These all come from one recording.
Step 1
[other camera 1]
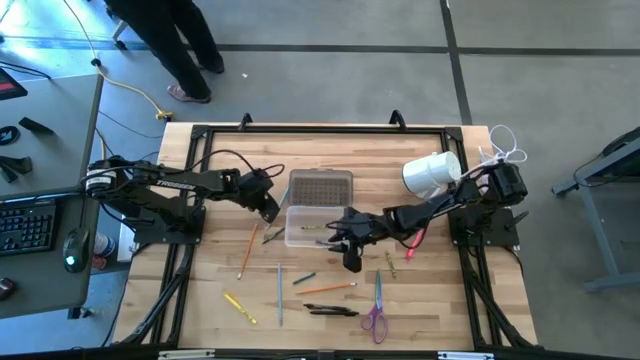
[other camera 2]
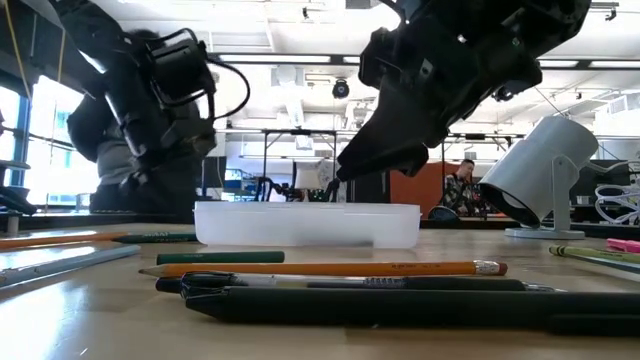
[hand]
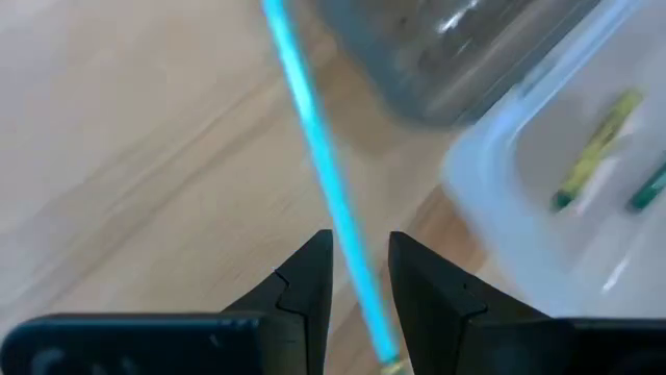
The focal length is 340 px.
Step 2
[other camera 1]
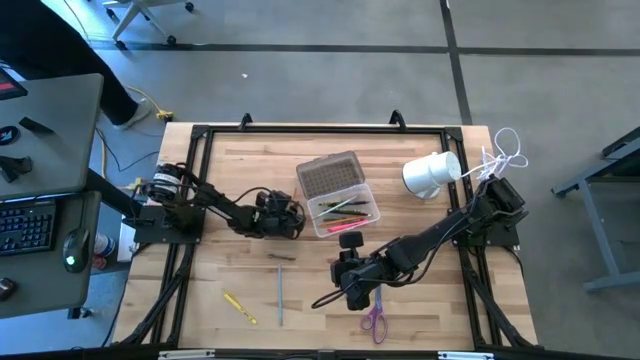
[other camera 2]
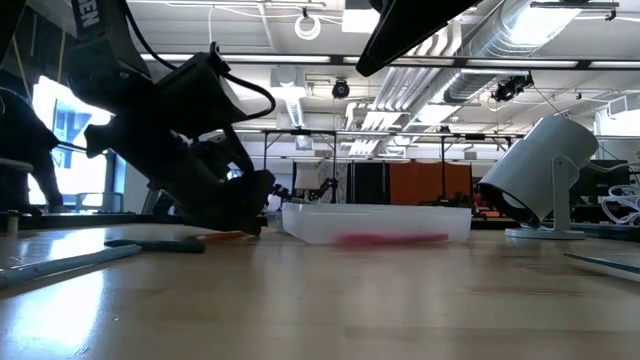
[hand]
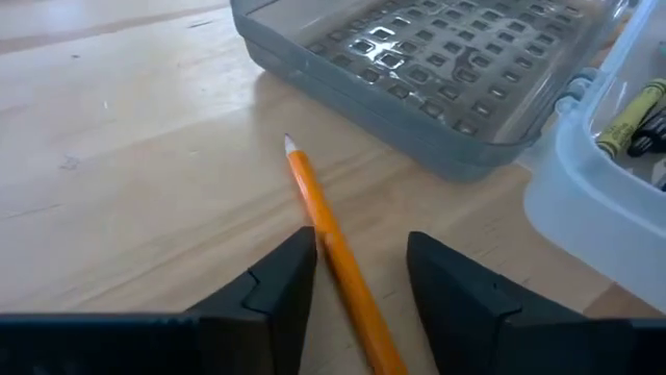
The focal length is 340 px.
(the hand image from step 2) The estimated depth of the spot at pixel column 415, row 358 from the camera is 7.1 centimetres.
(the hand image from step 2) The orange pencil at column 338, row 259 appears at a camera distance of 7.9 centimetres.
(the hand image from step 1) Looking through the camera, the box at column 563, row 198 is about 17.5 centimetres away.
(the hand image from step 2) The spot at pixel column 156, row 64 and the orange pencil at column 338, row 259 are 9.8 centimetres apart.
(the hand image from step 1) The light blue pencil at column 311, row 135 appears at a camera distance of 12.9 centimetres.
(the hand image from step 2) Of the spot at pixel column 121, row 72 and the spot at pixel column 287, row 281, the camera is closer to the spot at pixel column 287, row 281.
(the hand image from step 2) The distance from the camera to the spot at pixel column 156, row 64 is 12.0 centimetres.
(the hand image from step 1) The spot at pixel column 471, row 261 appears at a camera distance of 15.3 centimetres.
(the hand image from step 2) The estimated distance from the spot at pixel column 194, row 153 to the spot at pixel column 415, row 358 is 7.9 centimetres.
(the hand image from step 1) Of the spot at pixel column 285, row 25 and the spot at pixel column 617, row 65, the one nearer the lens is the spot at pixel column 285, row 25.
